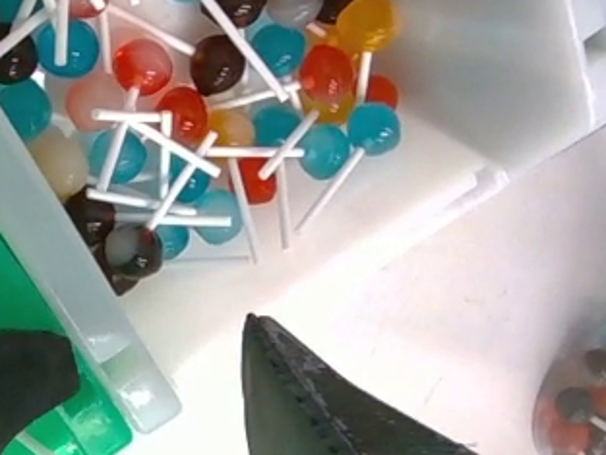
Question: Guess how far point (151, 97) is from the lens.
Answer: I'd say 20.2 cm.

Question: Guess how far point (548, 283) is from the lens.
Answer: I'd say 31.9 cm.

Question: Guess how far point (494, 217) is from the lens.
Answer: I'd say 29.3 cm.

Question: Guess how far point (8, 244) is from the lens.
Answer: I'd say 12.7 cm.

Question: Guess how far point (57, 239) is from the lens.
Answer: I'd say 13.0 cm.

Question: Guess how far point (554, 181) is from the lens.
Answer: I'd say 30.0 cm.

